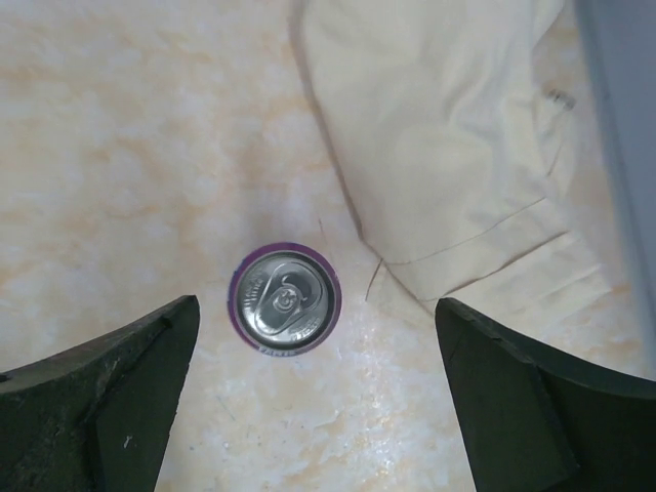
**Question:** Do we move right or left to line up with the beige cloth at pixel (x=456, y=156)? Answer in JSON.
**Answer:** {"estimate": "right"}

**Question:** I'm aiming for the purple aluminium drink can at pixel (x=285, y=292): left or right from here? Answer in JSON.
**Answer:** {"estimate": "left"}

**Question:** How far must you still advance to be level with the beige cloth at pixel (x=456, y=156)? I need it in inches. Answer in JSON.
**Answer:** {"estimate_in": 6.7}

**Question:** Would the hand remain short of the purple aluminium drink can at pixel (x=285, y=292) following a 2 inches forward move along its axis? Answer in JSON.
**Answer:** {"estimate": false}

